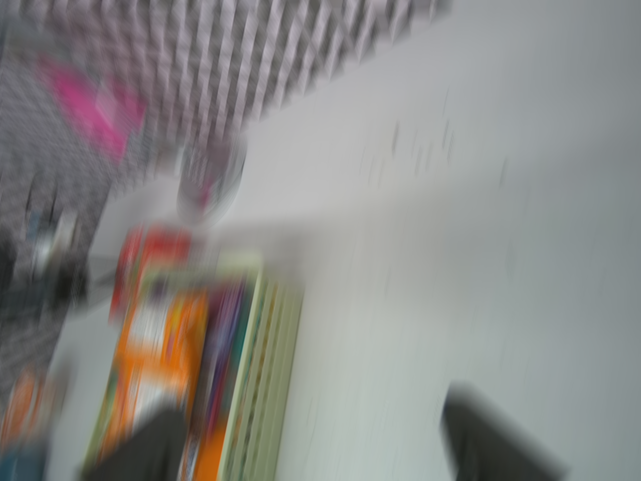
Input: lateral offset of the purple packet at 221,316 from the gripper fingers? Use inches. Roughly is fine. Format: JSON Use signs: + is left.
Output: {"left_in": 3}
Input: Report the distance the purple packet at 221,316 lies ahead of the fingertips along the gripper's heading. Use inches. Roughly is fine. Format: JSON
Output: {"result_in": 6}
